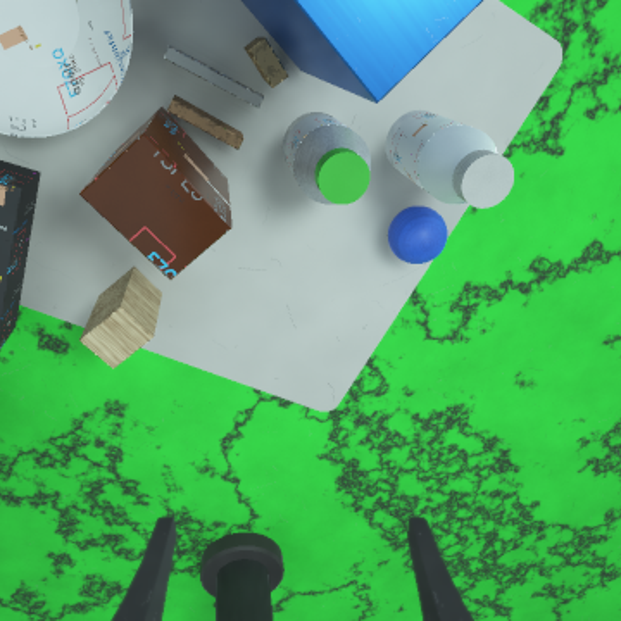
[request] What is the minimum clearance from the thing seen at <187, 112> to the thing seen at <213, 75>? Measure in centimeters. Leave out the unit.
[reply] 1.9
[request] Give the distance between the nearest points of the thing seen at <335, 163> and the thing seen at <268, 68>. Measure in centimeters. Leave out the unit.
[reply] 3.4
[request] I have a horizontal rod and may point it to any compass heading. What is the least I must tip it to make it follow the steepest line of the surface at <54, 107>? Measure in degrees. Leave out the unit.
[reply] 41
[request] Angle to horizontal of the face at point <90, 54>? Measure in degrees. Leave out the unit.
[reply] 32
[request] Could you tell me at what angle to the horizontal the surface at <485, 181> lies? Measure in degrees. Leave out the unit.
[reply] 0
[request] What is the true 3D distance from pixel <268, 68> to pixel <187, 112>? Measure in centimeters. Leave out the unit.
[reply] 6.6
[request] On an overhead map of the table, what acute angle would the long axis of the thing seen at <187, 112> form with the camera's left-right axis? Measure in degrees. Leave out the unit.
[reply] 31
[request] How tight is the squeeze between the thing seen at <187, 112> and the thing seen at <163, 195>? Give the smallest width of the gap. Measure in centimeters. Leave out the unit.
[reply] 0.4
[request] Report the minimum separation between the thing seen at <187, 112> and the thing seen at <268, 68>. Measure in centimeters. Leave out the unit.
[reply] 3.8
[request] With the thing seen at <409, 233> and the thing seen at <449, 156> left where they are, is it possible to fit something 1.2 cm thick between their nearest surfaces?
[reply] yes
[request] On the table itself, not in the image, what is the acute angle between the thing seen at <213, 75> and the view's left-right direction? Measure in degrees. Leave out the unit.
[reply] 29
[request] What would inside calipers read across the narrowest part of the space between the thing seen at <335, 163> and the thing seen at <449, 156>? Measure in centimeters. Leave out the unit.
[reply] 2.9
